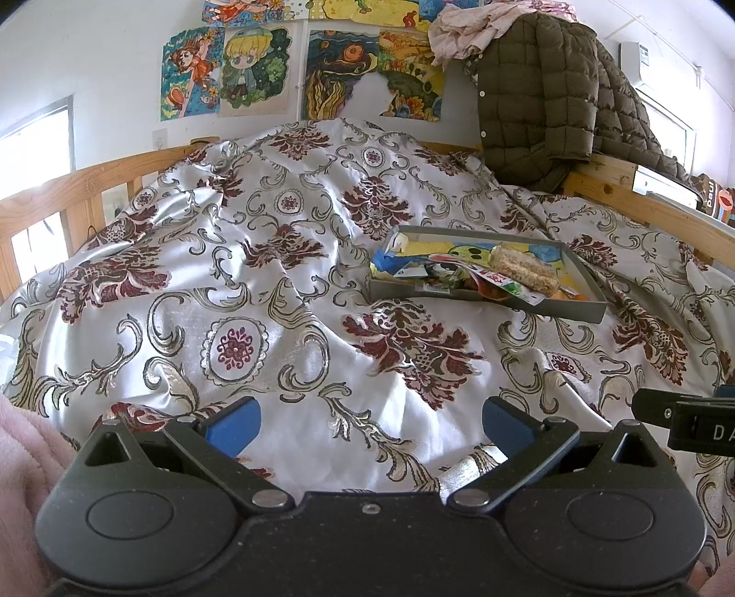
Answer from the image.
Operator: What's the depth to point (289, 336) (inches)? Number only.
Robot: 13.0
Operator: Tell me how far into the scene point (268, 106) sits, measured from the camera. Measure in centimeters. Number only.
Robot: 101.0
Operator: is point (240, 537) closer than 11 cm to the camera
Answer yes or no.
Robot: Yes.
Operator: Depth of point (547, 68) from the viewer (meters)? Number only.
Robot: 0.667
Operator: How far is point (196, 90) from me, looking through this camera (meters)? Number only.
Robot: 0.920
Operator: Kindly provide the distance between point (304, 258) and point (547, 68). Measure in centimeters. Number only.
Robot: 84.8
